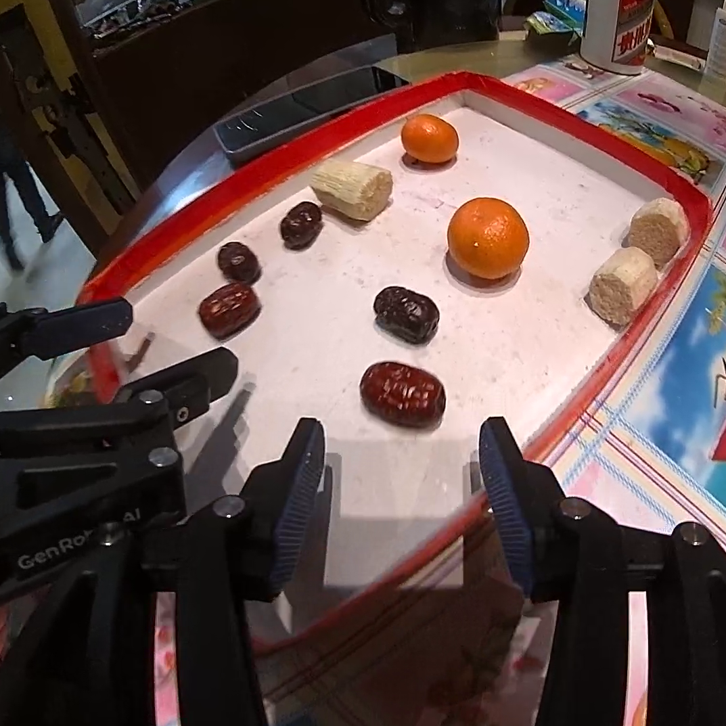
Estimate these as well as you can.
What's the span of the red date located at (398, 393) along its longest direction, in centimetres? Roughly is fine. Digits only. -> 3
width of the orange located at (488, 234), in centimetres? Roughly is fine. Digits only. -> 4
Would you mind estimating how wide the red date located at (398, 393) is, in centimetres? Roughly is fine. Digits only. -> 2
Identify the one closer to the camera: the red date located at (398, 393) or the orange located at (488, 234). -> red date
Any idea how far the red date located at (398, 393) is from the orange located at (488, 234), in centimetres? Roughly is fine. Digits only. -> 7
